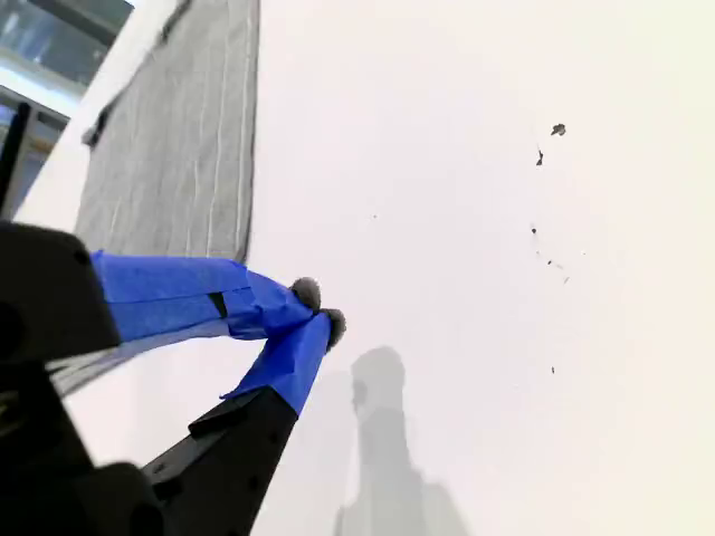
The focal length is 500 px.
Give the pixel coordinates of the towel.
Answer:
[179,145]

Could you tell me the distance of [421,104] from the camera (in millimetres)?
164

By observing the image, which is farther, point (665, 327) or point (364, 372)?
point (364, 372)

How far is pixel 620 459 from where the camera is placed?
0.100 metres

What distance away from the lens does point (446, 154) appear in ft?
0.494

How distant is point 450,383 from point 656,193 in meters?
0.063

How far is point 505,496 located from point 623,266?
0.185 feet

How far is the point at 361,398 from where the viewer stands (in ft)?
0.487

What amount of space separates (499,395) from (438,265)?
0.039 m

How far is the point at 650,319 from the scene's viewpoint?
0.336 feet

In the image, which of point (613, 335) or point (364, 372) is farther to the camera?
point (364, 372)

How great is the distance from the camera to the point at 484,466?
0.384ft

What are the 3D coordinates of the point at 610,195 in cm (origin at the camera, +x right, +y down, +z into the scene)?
(5.6, -1.6, 11.4)

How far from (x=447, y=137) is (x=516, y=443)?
0.289 feet

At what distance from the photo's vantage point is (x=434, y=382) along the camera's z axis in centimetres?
13.1

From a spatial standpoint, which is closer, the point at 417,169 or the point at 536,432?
the point at 536,432

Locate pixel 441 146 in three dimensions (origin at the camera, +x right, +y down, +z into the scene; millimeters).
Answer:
(24, -36, 153)

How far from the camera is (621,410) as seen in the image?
102 mm
